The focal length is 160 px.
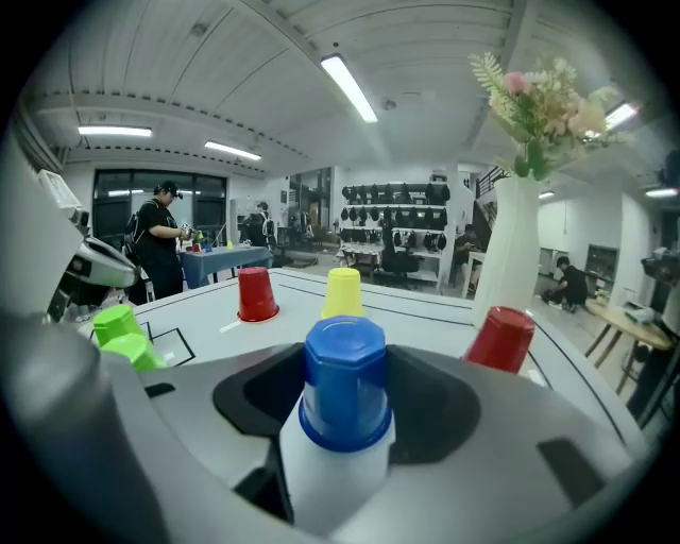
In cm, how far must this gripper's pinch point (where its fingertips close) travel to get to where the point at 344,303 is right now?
12.7

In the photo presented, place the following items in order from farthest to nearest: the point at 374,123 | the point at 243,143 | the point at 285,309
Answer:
the point at 243,143 → the point at 374,123 → the point at 285,309

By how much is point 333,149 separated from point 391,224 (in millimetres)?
2405

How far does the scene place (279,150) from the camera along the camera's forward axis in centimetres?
313.6

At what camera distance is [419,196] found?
102.85 inches

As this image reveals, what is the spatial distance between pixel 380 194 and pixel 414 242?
1086 mm

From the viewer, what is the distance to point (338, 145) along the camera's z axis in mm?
3072

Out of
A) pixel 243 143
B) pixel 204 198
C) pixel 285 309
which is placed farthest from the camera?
pixel 204 198

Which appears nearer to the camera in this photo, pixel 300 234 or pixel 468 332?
pixel 468 332

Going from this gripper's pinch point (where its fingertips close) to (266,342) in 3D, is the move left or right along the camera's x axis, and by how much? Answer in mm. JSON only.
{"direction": "left", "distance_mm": 96}

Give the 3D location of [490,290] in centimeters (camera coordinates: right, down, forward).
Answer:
(22.3, 3.4, 19.7)

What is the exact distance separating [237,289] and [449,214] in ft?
10.917

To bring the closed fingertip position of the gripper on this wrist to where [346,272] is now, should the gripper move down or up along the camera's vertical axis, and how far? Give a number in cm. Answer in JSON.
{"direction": "up", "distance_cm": 4.7}

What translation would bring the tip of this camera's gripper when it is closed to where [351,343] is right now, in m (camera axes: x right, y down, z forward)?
(0.010, -0.013, -0.026)

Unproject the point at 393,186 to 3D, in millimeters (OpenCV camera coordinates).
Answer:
(860, -1482, 2644)

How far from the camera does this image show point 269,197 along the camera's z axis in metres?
4.914

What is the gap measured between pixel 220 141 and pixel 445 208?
4565 mm

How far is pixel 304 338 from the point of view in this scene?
0.199 meters

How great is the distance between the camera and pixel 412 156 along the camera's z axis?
2.840 meters

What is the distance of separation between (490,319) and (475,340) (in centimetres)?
2.8

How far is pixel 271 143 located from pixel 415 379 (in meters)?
4.250

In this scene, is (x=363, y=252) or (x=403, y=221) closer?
(x=363, y=252)

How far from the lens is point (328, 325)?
94 millimetres

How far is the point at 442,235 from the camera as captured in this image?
8.062 feet

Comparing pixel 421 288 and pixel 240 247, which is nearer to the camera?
pixel 240 247

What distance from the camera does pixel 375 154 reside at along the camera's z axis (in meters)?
3.189

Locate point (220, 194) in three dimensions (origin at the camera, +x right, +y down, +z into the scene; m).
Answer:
(-3.755, -2.212, 3.838)
